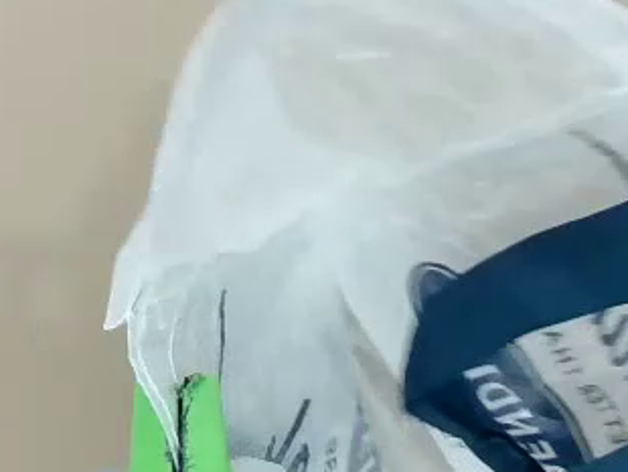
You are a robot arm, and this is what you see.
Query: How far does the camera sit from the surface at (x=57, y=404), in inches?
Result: Approx. 14.2 in.
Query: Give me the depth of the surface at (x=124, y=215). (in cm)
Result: Approx. 37.5 cm.
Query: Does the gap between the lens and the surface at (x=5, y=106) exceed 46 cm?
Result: No.
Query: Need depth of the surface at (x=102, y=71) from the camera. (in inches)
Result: Approx. 14.9 in.
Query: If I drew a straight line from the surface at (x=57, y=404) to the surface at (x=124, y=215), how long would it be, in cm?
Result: Approx. 10.7 cm.
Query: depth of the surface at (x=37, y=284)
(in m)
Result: Approx. 0.364 m.
